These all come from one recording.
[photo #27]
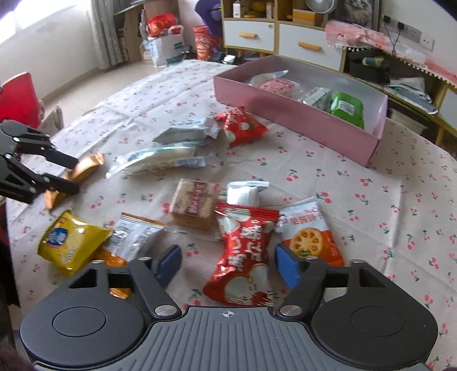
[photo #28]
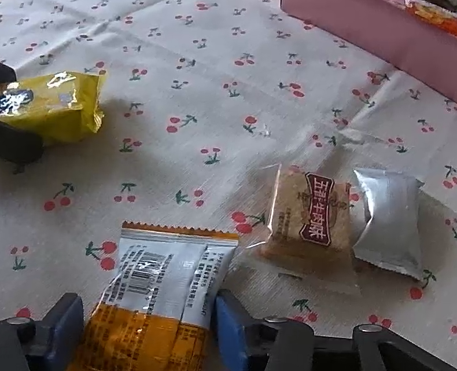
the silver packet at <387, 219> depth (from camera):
7.4 inches
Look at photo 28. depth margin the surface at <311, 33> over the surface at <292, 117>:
2.7 inches
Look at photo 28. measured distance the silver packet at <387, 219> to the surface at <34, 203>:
6.6 inches
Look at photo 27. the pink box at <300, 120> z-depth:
9.9 inches
